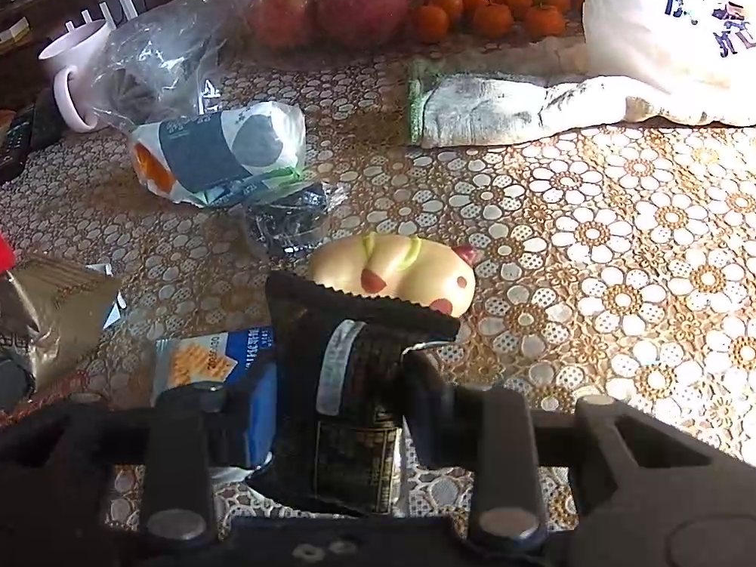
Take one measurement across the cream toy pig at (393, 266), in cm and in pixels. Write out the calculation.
Real span: about 7.1 cm
Endpoints: (317, 250), (476, 285)
Span in pixels = sqrt((476 - 317)^2 + (285 - 250)^2) = 163 px
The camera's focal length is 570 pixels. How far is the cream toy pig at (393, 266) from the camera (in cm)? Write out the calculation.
Depth = focal length * real span / span in pixels = 570 * 7.1 / 163 = 24.8 cm
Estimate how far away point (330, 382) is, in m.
0.129
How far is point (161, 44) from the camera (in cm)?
46.0
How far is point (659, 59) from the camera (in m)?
0.318
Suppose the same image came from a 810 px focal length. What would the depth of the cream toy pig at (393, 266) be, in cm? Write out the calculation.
Depth = focal length * real span / span in pixels = 810 * 7.1 / 163 = 35.3 cm
